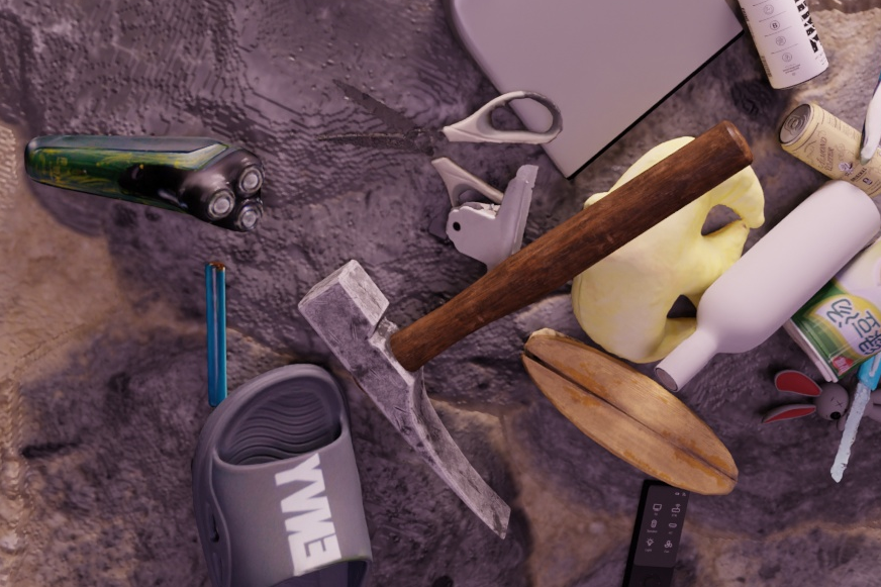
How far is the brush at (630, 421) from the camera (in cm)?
67.6
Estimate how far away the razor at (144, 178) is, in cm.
57.8
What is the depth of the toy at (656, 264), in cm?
64.6
